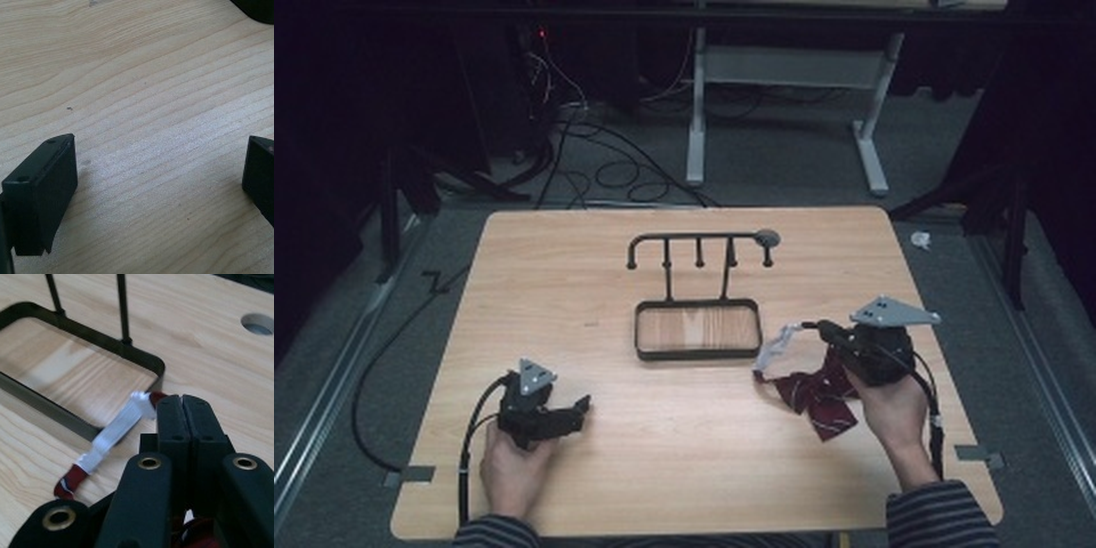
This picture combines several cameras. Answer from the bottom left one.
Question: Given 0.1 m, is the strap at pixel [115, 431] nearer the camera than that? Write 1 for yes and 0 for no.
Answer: 0

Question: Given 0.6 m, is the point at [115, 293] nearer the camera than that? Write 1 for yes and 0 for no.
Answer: 1

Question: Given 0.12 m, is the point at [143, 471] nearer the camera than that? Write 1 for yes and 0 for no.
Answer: 1

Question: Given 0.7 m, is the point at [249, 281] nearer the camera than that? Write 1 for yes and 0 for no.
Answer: 0

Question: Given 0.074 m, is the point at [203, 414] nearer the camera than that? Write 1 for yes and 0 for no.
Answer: 0

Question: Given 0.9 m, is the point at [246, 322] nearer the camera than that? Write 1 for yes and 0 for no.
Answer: 1

